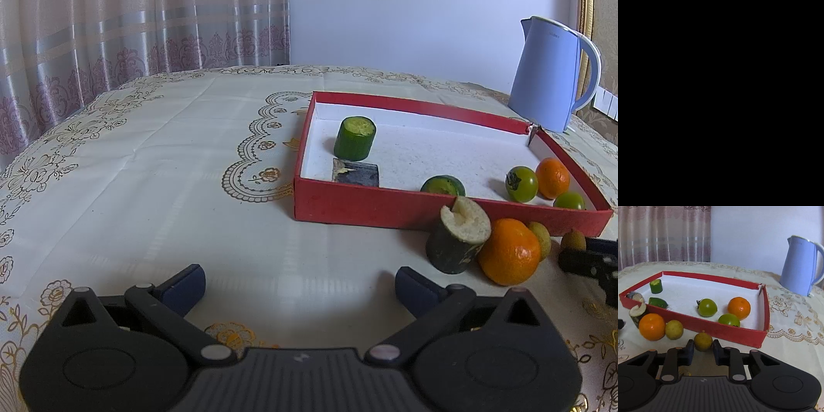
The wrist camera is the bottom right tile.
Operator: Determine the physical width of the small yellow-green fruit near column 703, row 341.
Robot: 2.2 cm
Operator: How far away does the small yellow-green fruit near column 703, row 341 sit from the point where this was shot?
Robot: 13.1 cm
